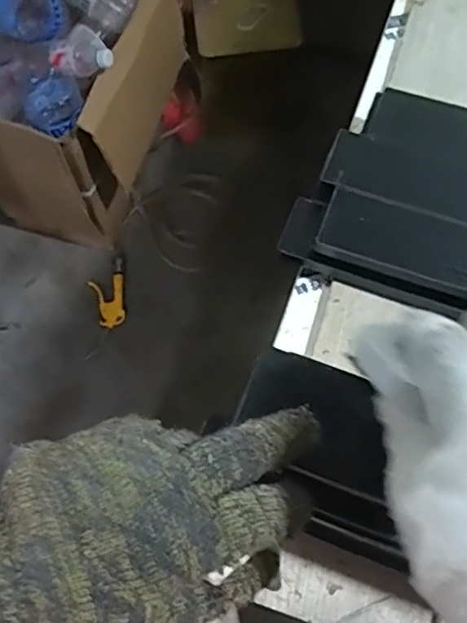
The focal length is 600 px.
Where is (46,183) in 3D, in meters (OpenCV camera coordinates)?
(-0.435, -0.297, 1.390)

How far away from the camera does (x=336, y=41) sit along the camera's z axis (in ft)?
4.715

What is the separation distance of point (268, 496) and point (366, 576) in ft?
0.640

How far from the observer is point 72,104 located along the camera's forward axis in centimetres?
111.9

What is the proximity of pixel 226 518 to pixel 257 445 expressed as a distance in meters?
0.038

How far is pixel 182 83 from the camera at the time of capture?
1.450 meters

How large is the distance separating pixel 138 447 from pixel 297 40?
1.454 m

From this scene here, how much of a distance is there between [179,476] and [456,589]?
0.348 ft

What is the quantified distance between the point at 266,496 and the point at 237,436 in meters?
0.028

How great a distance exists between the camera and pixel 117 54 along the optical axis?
1.163 m

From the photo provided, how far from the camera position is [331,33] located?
4.749 ft

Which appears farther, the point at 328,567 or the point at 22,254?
the point at 22,254

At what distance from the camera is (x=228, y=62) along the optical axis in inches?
56.54

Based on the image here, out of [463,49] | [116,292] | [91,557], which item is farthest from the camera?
[116,292]

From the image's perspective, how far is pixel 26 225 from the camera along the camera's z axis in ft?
4.988

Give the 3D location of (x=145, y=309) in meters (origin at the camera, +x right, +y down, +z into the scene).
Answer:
(-0.218, -0.005, 1.480)

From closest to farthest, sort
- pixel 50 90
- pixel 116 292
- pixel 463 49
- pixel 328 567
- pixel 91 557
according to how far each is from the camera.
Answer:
pixel 91 557 → pixel 328 567 → pixel 463 49 → pixel 50 90 → pixel 116 292

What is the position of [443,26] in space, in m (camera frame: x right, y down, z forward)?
(0.208, -0.282, 0.614)

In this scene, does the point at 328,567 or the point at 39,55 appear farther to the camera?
the point at 39,55

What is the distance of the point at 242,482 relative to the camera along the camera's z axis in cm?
25.6

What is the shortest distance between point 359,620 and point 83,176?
107.5 cm

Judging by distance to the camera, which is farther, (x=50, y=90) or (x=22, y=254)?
(x=22, y=254)

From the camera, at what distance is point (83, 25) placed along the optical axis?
1.204m
